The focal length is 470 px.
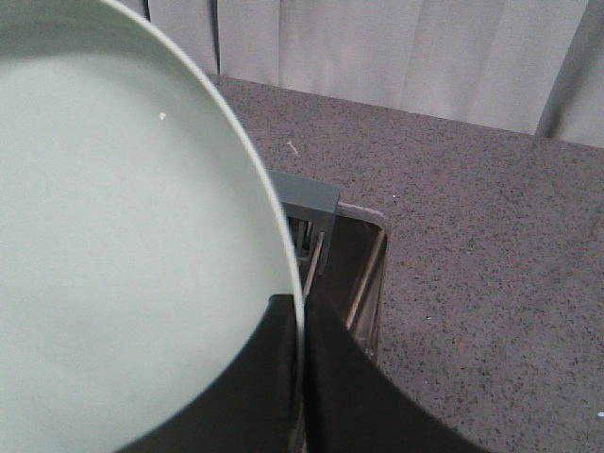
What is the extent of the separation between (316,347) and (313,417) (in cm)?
1.2

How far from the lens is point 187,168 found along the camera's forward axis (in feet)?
0.466

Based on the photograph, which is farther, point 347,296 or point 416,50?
point 416,50

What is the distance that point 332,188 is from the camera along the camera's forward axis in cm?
42.0

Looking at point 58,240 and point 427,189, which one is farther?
point 427,189

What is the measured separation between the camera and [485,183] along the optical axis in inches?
17.53

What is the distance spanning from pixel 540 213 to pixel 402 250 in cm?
14.0

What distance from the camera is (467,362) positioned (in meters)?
0.305

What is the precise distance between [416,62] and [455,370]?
1.062ft

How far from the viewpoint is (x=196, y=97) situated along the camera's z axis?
0.134 meters

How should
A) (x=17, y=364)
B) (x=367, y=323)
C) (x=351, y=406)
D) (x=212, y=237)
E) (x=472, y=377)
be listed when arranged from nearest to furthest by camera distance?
1. (x=351, y=406)
2. (x=212, y=237)
3. (x=17, y=364)
4. (x=472, y=377)
5. (x=367, y=323)

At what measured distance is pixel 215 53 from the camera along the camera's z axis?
1.779 feet

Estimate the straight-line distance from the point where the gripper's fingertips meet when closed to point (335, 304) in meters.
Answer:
0.249

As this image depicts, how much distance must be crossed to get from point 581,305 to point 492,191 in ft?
0.425

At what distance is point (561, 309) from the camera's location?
1.119 feet

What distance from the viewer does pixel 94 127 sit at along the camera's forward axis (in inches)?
5.89

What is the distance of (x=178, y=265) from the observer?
0.478 ft

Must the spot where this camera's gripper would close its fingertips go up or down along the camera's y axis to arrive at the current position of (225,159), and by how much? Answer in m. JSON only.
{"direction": "up", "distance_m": 0.044}

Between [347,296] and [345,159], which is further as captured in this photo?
[345,159]

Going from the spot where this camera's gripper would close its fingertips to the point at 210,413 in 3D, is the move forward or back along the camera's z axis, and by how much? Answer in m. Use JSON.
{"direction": "back", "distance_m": 0.053}

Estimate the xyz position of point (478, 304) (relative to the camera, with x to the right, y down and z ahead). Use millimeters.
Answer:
(129, 69, 340)

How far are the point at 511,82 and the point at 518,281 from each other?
22.6cm

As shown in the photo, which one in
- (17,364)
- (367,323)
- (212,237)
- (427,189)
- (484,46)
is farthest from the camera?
(484,46)

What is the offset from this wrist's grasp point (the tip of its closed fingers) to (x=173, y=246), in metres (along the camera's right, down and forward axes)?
(-0.039, -0.018, 0.026)

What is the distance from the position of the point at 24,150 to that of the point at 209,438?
133mm

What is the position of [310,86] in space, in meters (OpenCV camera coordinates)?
(0.013, -0.140, 0.544)

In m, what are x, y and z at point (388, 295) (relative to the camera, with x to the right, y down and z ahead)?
(0.065, 0.064, 0.341)
